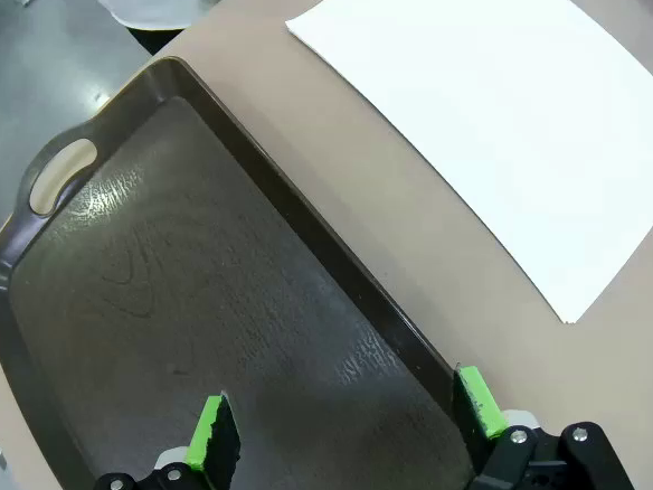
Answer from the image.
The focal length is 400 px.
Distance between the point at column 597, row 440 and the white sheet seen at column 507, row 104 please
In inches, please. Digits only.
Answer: 9.2
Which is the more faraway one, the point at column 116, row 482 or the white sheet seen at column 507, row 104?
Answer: white sheet seen at column 507, row 104
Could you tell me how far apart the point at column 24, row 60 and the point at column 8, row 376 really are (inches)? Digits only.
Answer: 84.9
